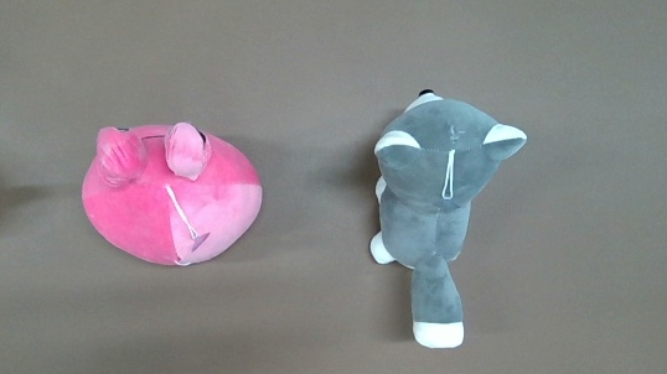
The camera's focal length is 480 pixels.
What would you say the width of the pink toy @ (170, 193) is?
a: 353 mm b: 89 mm c: 177 mm
Answer:
c
